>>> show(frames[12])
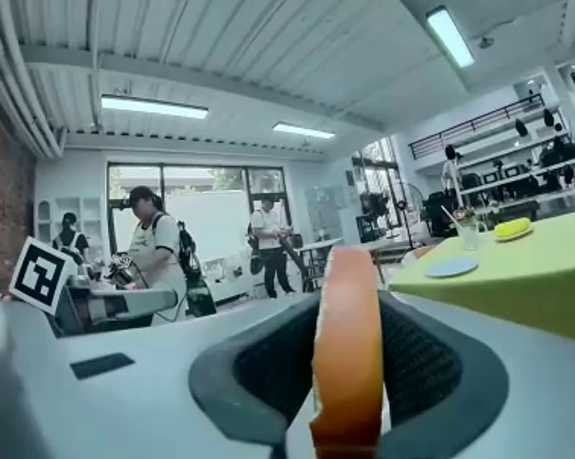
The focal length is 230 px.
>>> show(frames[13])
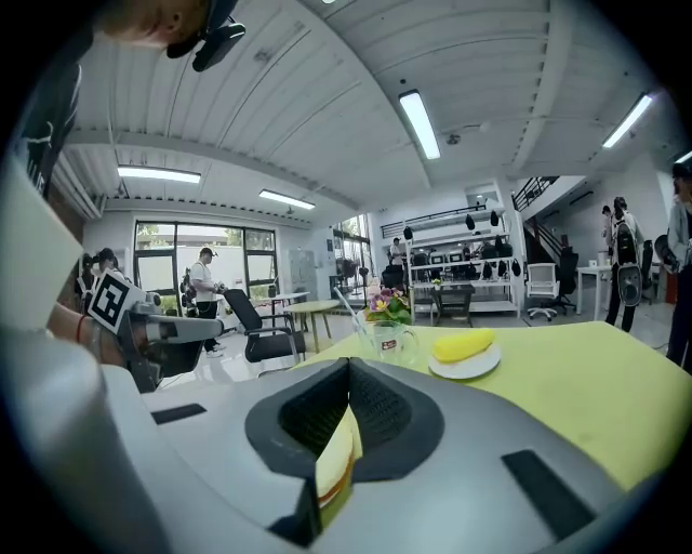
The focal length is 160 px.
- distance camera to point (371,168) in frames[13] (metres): 2.69
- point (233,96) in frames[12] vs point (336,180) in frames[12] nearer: point (233,96) in frames[12]
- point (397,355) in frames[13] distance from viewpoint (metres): 0.26
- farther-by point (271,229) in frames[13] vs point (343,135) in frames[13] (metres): 2.53
